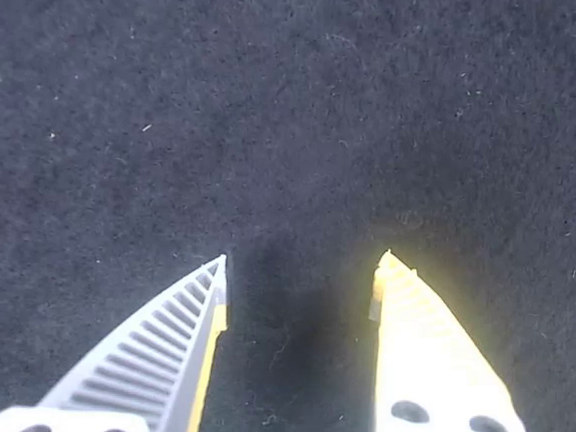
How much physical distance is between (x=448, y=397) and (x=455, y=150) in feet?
0.329

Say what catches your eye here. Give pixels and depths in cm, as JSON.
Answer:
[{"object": "black table", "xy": [290, 91], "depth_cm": 14.5}]

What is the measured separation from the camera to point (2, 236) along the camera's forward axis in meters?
0.139

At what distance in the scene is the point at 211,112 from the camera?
142mm

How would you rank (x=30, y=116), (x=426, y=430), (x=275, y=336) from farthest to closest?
(x=275, y=336) > (x=30, y=116) > (x=426, y=430)

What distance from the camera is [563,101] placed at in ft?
0.529

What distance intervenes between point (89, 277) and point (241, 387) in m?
0.064

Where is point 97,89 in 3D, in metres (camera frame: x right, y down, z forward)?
(-0.057, -0.038, 0.135)

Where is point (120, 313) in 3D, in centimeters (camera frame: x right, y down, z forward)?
(-5.5, 3.2, 14.9)

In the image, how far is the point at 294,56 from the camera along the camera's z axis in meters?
0.143

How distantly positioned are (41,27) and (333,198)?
0.103m

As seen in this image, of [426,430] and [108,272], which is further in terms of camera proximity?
[108,272]

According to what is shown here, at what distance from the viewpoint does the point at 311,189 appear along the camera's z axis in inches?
5.98

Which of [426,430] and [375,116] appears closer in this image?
[426,430]

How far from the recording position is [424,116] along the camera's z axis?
0.505 ft

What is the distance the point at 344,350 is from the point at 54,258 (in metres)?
0.102

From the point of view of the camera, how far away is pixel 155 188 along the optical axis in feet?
0.471

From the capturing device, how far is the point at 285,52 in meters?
0.143
